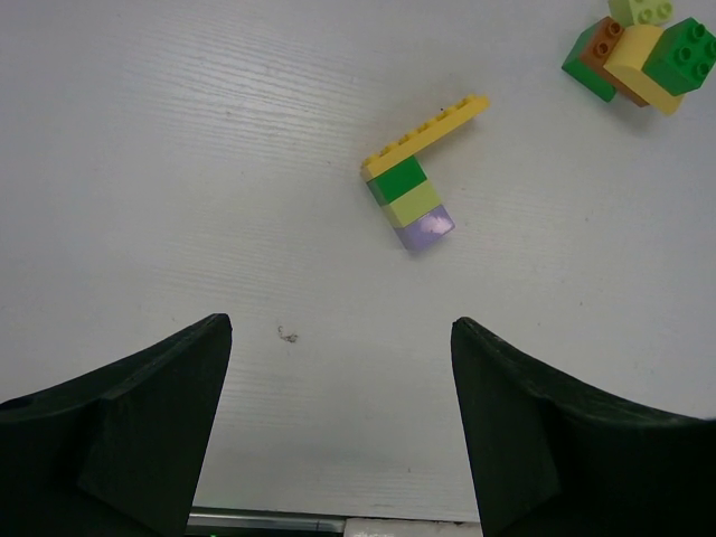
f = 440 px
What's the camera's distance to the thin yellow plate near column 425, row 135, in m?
0.288 m
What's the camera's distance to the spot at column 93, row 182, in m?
0.289 m
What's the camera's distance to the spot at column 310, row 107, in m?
0.305 m
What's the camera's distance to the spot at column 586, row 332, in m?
0.353 m
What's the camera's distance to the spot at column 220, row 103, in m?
0.296 m
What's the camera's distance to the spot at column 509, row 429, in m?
0.092 m
